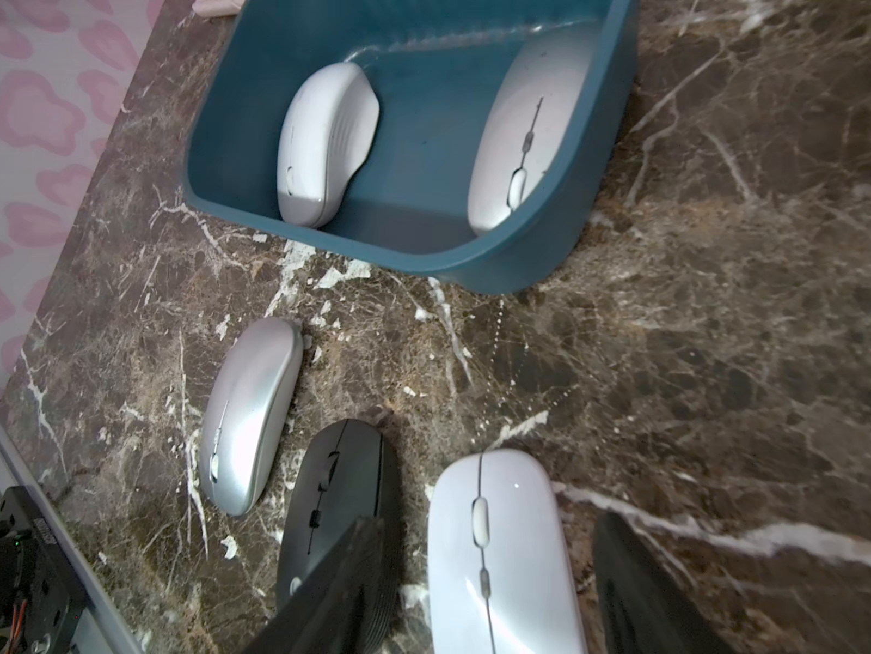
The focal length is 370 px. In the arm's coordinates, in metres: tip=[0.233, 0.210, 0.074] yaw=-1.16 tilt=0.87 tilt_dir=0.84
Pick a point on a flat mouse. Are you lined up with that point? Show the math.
Flat mouse: at (498, 565)
Spot straight below the gripper: (537, 513)
Gap right in the picture ≈ -0.015 m
Gap up in the picture ≈ -0.016 m
Picture right, in the arm's axes = (cos(yaw), sin(yaw)) = (cos(-1.16), sin(-1.16)) = (0.399, -0.917)
Picture up, in the arm's axes = (-sin(yaw), cos(yaw)) = (0.917, 0.399)
Move = gap right · picture right + gap up · picture up = -0.015 · (0.399, -0.917) + (-0.016) · (0.917, 0.399) = (-0.021, 0.007) m
Goal = tip + move = (0.233, 0.210) + (-0.021, 0.007) = (0.212, 0.217) m
Length of the move = √((-0.021)² + 0.007²) = 0.022 m
Lined up (within 0.02 m)? 0.022 ≥ 0.02, so no
